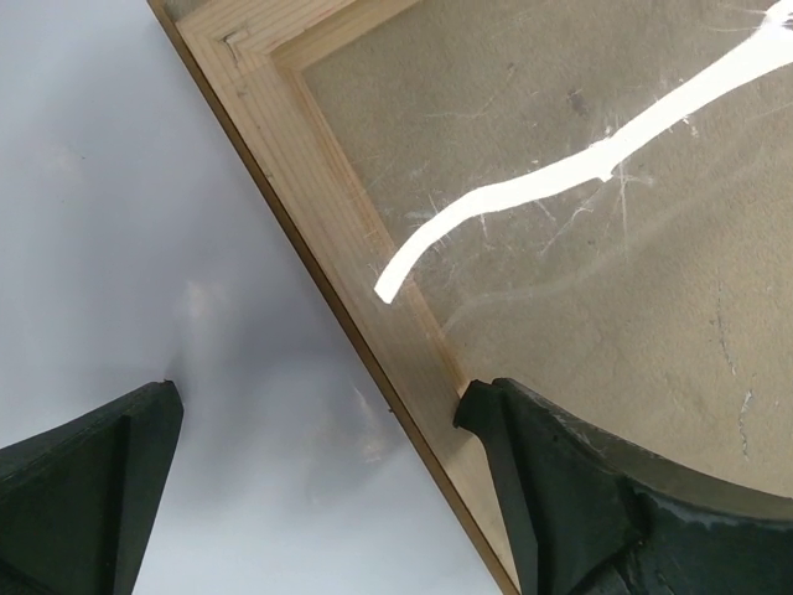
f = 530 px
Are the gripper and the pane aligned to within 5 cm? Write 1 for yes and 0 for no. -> 0
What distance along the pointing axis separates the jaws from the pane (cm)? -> 3.7 cm
